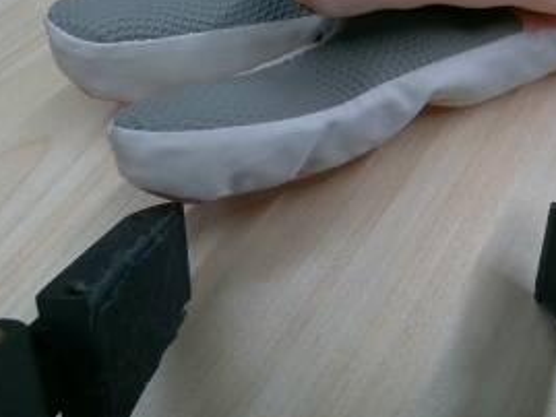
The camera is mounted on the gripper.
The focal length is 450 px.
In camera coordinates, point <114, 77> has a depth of 11.1 cm.
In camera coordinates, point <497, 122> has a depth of 12.2 cm.
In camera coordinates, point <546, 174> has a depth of 11.3 cm.
